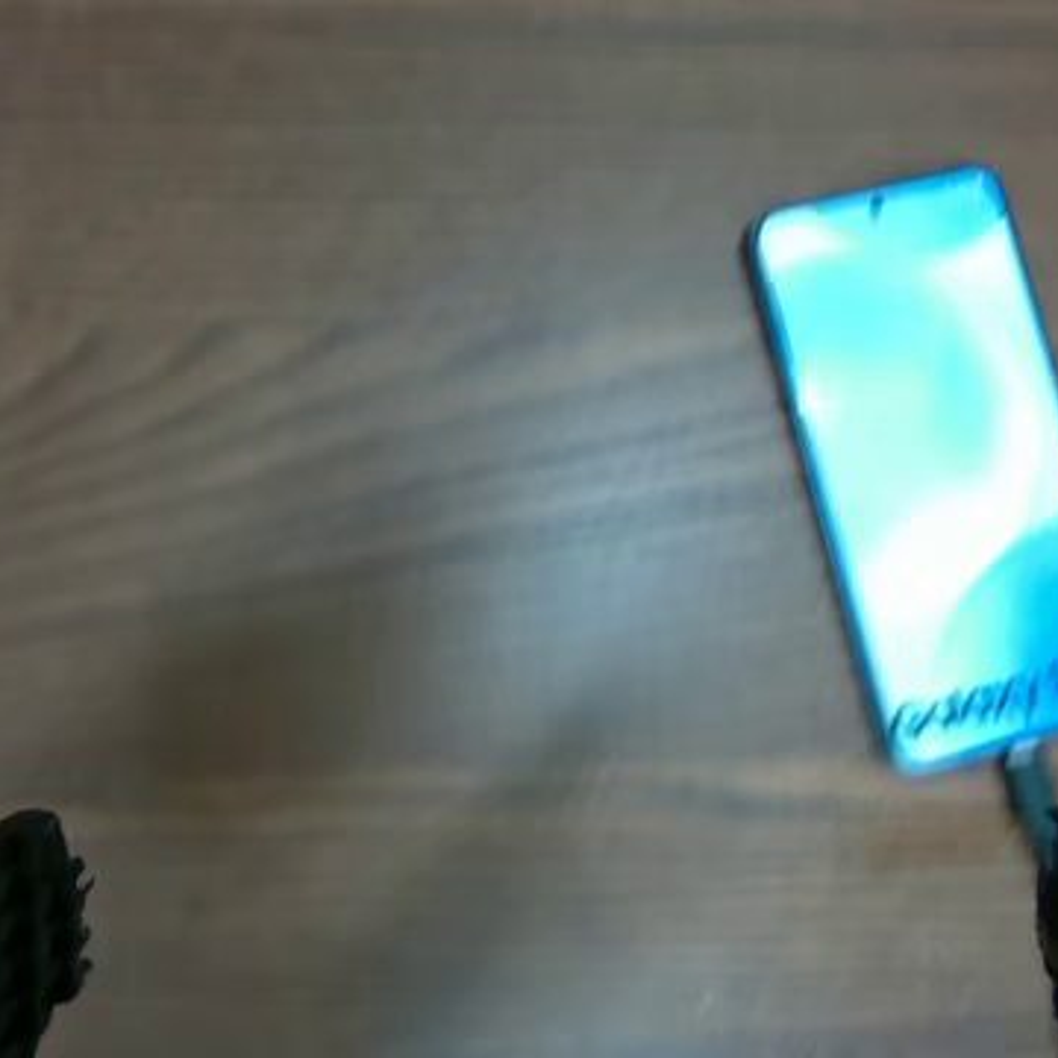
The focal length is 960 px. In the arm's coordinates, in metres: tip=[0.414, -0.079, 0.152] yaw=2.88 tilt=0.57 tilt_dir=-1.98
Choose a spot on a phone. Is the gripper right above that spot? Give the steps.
Phone: at (950, 483)
Going straight down, the gripper lands at: (474, 724)
Gap right in the picture ≈ 0.128 m
Gap up in the picture ≈ 0.065 m
Picture right, in the arm's axes = (cos(yaw), sin(yaw)) = (cos(2.88), sin(2.88)) = (-0.966, 0.259)
Picture up, in the arm's axes = (-sin(yaw), cos(yaw)) = (-0.259, -0.966)
Move = gap right * picture right + gap up * picture up = 0.128 * (-0.966, 0.259) + 0.065 * (-0.259, -0.966) = (-0.140, -0.030) m
New position = tip + move = (0.414, -0.079) + (-0.140, -0.030) = (0.274, -0.109) m
Length of the move = sqrt((-0.140)^2 + (-0.030)^2) = 0.143 m
Lined up (within 0.02 m)? 0.143 >= 0.02, so no
